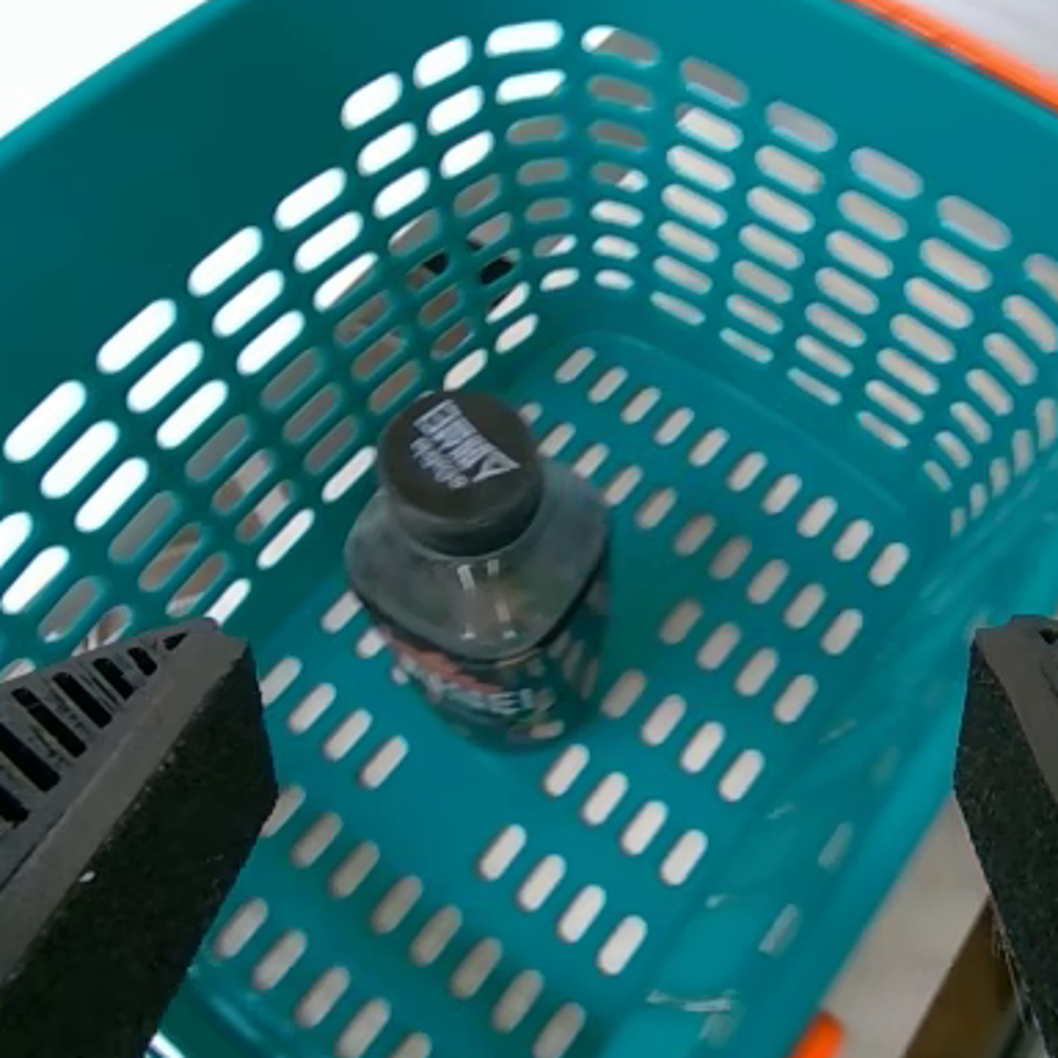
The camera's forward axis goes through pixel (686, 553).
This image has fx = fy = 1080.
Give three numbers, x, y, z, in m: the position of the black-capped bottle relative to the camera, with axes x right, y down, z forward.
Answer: (-0.053, 0.001, 0.273)
